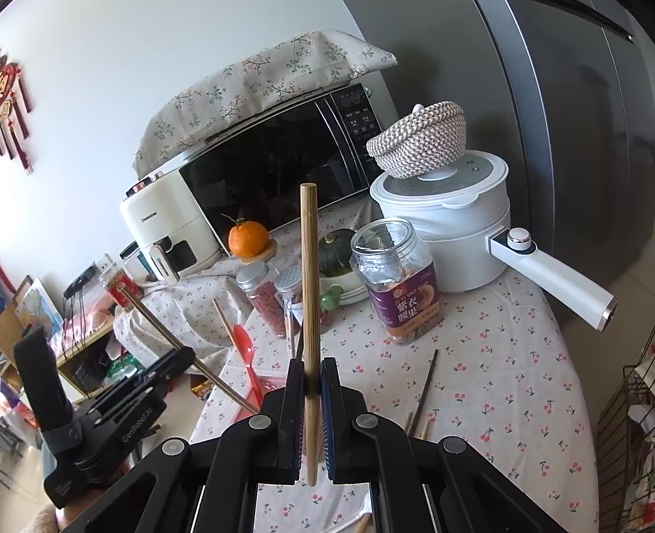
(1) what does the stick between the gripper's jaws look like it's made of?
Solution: it looks like it's made of wood.
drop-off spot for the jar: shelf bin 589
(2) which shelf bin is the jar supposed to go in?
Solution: it should go in shelf bin 589.
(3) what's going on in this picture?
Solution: a black gripper is holding a wooden stick upright over a table with a flowery cloth, with jars, a white pot and a microwave behind it.
(4) What's the z-distance of the red spoon at pixel (x=245, y=344) from the camera, in cm?
Solution: 30.9 cm
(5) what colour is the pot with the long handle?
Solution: it's white.
(6) In terms of distance to the camera, which is greater: the surface at (x=350, y=105) or the single chopstick at pixel (x=309, y=271)?
Solution: the surface at (x=350, y=105)
(7) Looking at this photo, is the surface at (x=392, y=386) farther from the camera than the surface at (x=317, y=125)?
Solution: no
